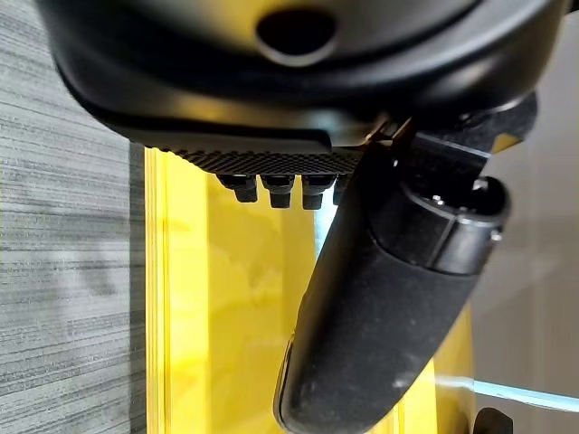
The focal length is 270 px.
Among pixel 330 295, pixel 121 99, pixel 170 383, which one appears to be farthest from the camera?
pixel 170 383

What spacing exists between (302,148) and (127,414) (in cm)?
77.2

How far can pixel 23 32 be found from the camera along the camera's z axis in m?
0.494

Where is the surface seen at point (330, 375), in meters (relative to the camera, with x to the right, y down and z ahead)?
(0.010, 0.050, 0.094)

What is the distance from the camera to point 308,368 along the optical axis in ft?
0.314

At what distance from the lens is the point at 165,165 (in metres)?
0.492

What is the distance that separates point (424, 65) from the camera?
48mm

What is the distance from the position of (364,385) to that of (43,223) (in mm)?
653

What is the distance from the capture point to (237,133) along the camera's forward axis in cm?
6.3

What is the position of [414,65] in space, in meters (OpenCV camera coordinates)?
(0.020, -0.029, 0.049)

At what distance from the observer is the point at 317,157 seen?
0.264 ft

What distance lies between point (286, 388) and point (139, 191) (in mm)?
678

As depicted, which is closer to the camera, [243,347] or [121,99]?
[121,99]

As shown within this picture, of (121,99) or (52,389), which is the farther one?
(52,389)

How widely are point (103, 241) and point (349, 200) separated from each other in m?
0.668

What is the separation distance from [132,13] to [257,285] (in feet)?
2.044

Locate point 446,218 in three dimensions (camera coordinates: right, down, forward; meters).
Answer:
(0.033, -0.002, 0.063)

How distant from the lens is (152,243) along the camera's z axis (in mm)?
491

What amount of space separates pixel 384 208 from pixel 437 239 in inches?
0.56

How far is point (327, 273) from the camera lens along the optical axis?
85 millimetres

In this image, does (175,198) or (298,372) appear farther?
(175,198)

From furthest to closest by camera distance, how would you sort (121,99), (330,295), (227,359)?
(227,359) → (330,295) → (121,99)

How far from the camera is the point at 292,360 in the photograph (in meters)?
0.105
